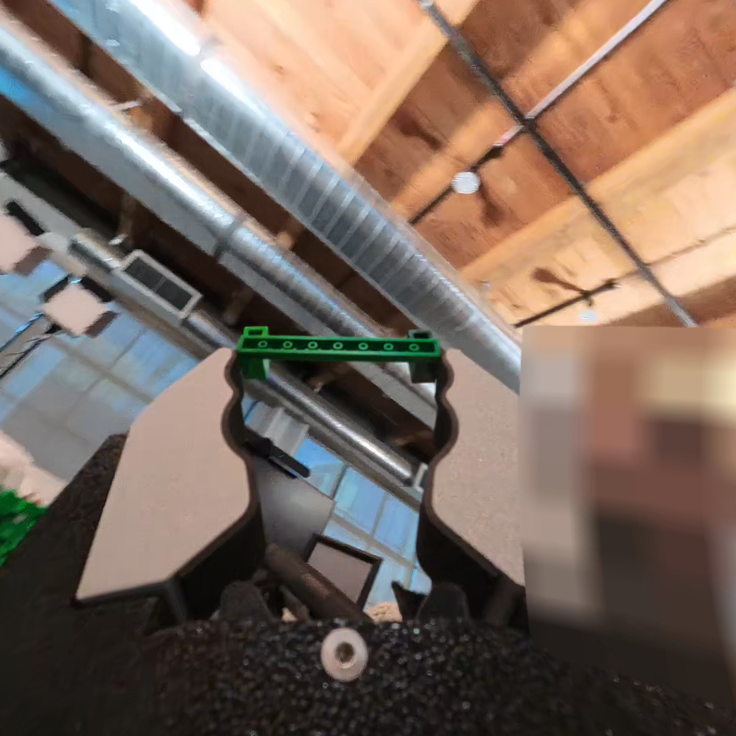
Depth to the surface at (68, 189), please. 3660 millimetres.
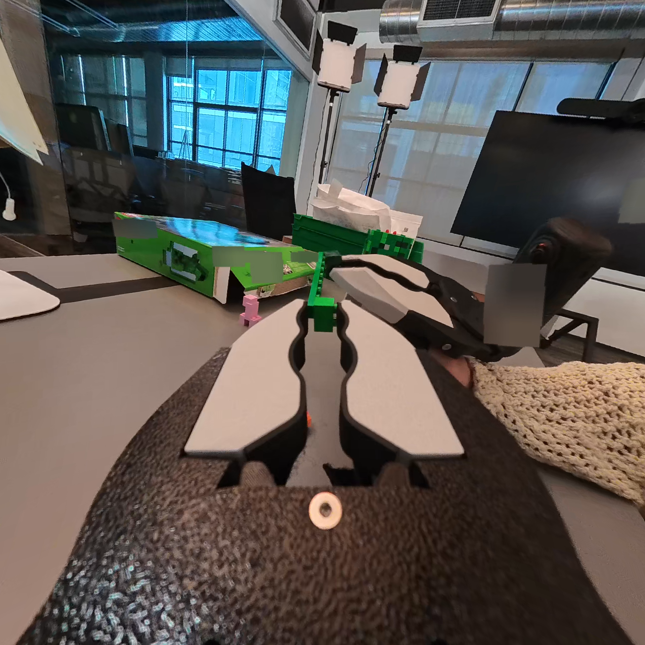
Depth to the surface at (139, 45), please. 3902 millimetres.
